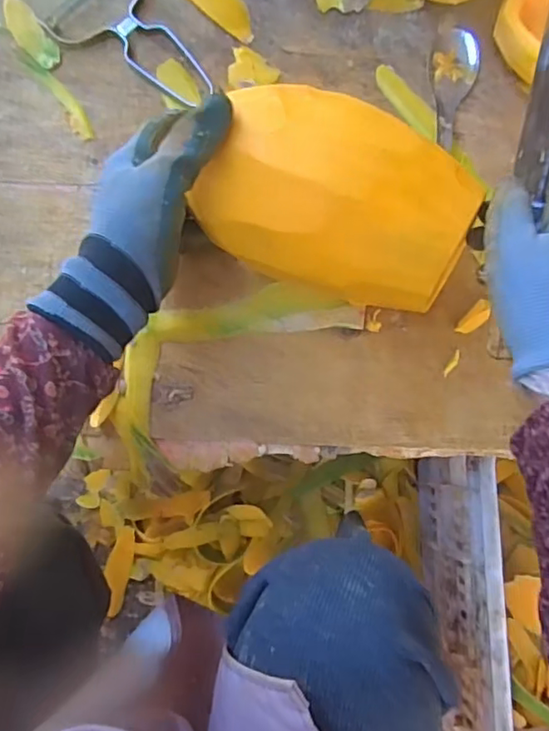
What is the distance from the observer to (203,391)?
0.442 m

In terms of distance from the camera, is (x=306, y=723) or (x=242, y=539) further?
(x=242, y=539)

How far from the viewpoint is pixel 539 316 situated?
1.074 ft

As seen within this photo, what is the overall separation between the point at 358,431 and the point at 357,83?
280 millimetres

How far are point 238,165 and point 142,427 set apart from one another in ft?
0.651

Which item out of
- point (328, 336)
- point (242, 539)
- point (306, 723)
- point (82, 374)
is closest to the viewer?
point (306, 723)

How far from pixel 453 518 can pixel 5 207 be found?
49.6 centimetres

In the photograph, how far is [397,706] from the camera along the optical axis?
1.020 ft

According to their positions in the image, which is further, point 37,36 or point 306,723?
point 37,36

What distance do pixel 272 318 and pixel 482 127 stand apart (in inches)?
9.27

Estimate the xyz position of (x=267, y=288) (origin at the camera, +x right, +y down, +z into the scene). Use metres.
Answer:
(-0.005, -0.058, 0.445)

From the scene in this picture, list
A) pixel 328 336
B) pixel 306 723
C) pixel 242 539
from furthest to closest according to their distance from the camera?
pixel 242 539 > pixel 328 336 > pixel 306 723

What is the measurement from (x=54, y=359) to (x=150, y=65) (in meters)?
0.278

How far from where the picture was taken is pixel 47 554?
0.343 metres

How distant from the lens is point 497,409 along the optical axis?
0.443m

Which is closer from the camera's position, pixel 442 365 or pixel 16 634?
pixel 16 634

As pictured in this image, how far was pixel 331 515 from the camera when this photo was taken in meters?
0.675

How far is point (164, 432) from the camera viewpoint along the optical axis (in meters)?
0.436

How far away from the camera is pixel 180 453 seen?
17.20 inches

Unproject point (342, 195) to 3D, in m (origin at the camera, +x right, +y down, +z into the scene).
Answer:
(0.038, -0.096, 0.336)

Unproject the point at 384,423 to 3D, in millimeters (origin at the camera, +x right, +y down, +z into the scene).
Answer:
(82, 43, 444)

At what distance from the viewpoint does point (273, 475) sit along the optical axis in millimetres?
700

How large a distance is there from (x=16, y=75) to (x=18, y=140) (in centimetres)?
5.3
